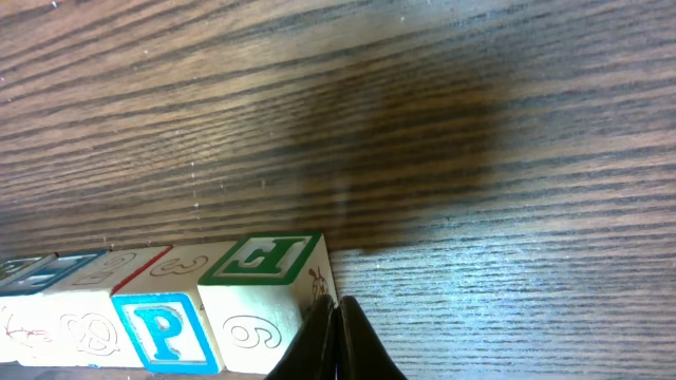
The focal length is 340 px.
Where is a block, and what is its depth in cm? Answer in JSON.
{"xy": [264, 284], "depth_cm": 8.8}
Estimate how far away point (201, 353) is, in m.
0.10
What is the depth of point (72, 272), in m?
0.12
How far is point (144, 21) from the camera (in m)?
0.10
